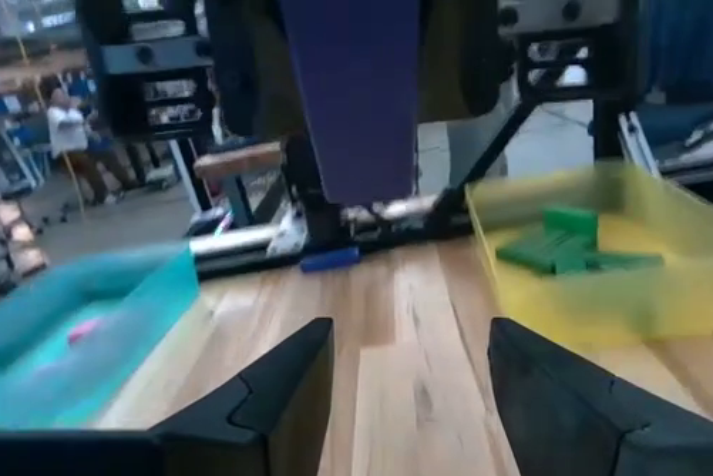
what's the side-to-side gap from the fingers to the block at pixel 359,99
Reply in plain English.
Centering the tool tip on the block at pixel 359,99 calls for a sideways translation of 1.3 centimetres to the left.
In the approach direction, what's the distance between the fingertips and the block at pixel 359,99? Reply in plain English.
Along the gripper's pointing direction, the block at pixel 359,99 lies ahead of the fingertips by 1.0 centimetres.
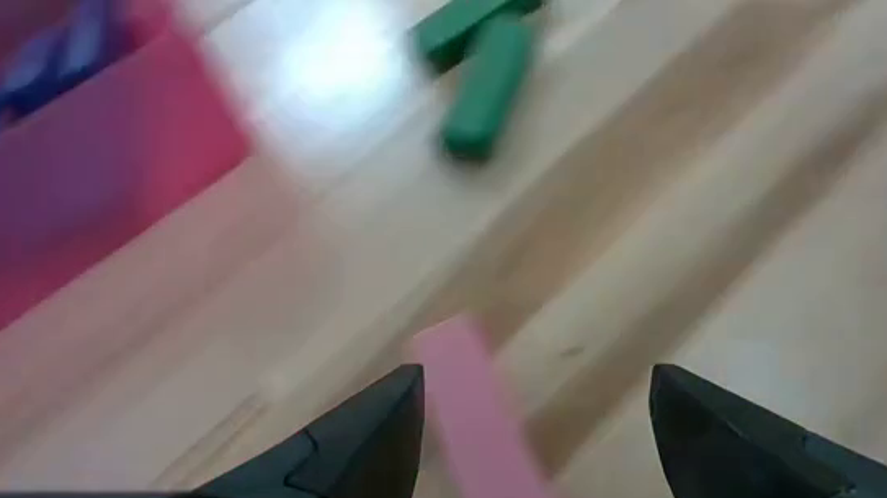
what's the side-to-side gap from the fingers to the loose pink block at pixel 484,440
Reply in plain English.
Centering the tool tip on the loose pink block at pixel 484,440 calls for a sideways translation of 1.4 centimetres to the left.
In the approach direction, what's the distance between the fingertips and the loose pink block at pixel 484,440? Reply in plain English.
Along the gripper's pointing direction, the loose pink block at pixel 484,440 lies ahead of the fingertips by 4.4 centimetres.
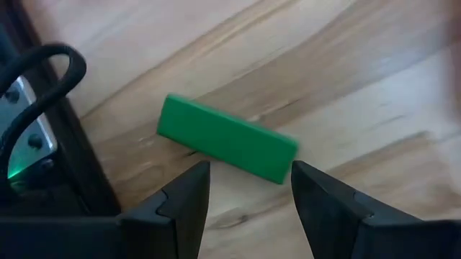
what's the side-to-side gap from the fingers to the green block at pixel 227,139
Reply in plain English.
Centering the tool tip on the green block at pixel 227,139 calls for a sideways translation of 1.3 centimetres to the left.
In the approach direction, what's the distance between the fingertips and the green block at pixel 227,139? Reply in plain English.
Along the gripper's pointing direction, the green block at pixel 227,139 lies ahead of the fingertips by 1.9 centimetres.
